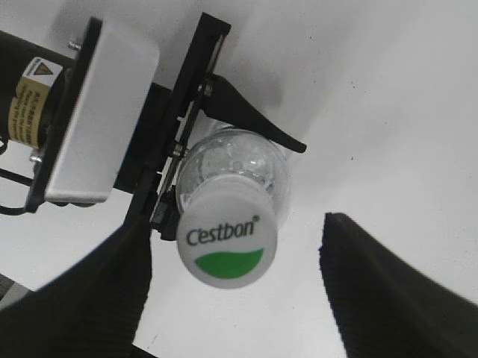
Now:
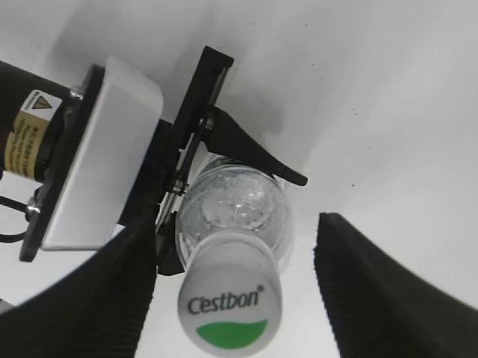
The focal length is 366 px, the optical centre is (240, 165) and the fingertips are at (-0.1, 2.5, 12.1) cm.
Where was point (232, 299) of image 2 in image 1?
[229, 230]
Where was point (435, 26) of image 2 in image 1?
out of view
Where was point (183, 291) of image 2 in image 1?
[182, 225]
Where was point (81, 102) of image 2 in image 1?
[79, 52]
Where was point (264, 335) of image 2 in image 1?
[260, 265]
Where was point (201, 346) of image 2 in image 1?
[199, 277]
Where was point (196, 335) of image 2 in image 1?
[194, 267]
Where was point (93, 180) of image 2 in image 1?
[93, 130]
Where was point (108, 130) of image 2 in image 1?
[107, 80]
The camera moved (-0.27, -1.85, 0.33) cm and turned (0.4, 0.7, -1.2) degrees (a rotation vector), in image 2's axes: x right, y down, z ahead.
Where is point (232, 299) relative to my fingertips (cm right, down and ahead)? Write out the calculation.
Match in image 1: (229, 230)
Lens distortion: small
Without the rotation = (229, 230) rotated by (-0.4, -0.7, 1.2) degrees = (223, 232)
Shift in y = 232 - 299 = -67 px
Pixels from centre = 232 - 165 = 67 px
Depth = (focal length * move down - pixels from centre * move ahead) / shift = (366 * (-1.85) - 67 * 0.33) / (-67) = (-677.1 - 22.11) / (-67) = -699.21 / (-67) = 10.4 cm
Right of the camera = (x - centre x) * depth / focal length = (232 - 240) * 10.4 / 366 = -0.2 cm
Down from the camera = (y - centre y) * depth / focal length = (299 - 165) * 10.4 / 366 = 3.8 cm
Offset = (right, down, depth) - fingertips = (-0.2, 3.8, 10.4) - (-0.1, 2.5, 12.1) = (-0.1, 1.3, -1.7) cm
Between the fingers? yes
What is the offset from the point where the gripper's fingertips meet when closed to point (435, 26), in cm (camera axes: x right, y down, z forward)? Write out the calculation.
Match in image 1: out of view, so can't triangulate
Depth by eye: about 25.3 cm
Right of the camera: about 13.3 cm
Down from the camera: about -9.5 cm
Offset = (right, down, depth) - fingertips = (13.3, -9.5, 25.3) - (-0.1, 2.5, 12.1) = (13.4, -12.0, 13.2) cm
Between the fingers? no
